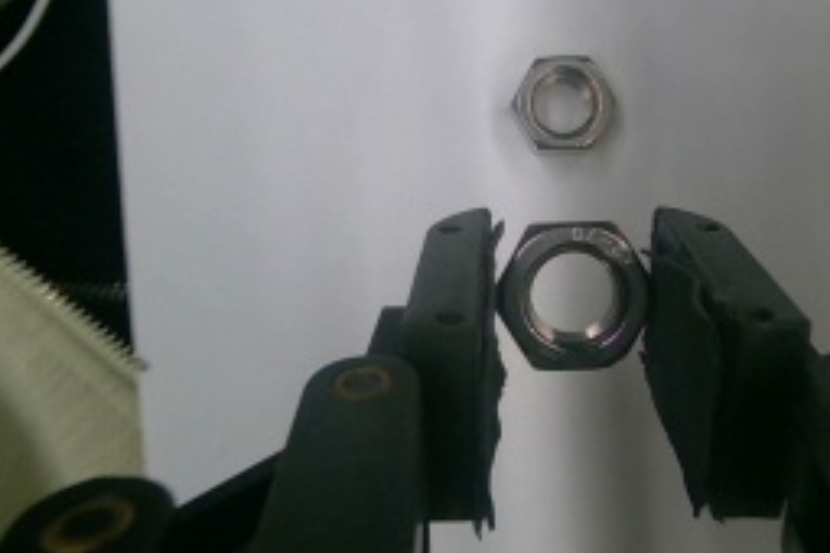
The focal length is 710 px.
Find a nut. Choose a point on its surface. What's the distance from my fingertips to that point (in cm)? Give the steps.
Where the fingertips would meet: pixel (565, 262), depth ≈ 11.2 cm
Nut: pixel (554, 69), depth ≈ 15.9 cm
Ahead = object depth - fingertip depth = 15.9 - 11.2 = 4.7 cm
Right of the fingertips ≈ 0.1 cm
Down from the fingertips ≈ -4.0 cm
Total distance = sqrt(ahead^2 + right^2 + down^2) = sqrt(4.7^2 + 0.1^2 + (-4.0)^2) = 6.2 cm
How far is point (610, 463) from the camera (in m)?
0.17
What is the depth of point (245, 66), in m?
0.17
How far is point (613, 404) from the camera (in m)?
0.17
